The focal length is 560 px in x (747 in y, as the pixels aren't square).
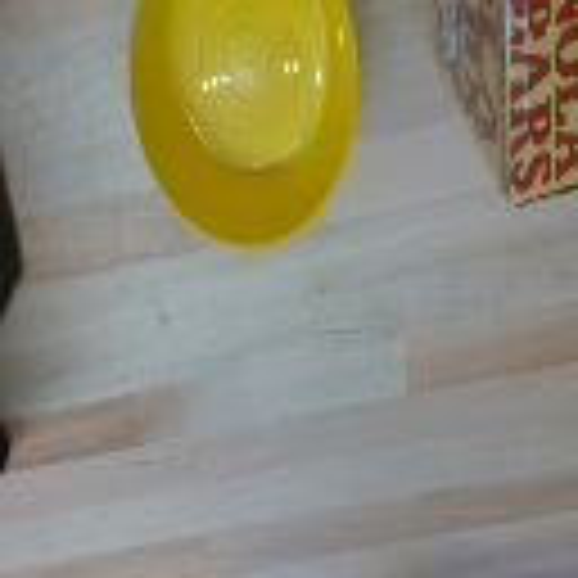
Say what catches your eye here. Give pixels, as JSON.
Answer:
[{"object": "yellow bowl", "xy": [246, 101]}, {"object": "red-lettered snack box", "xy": [526, 92]}]

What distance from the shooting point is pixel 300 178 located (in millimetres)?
377
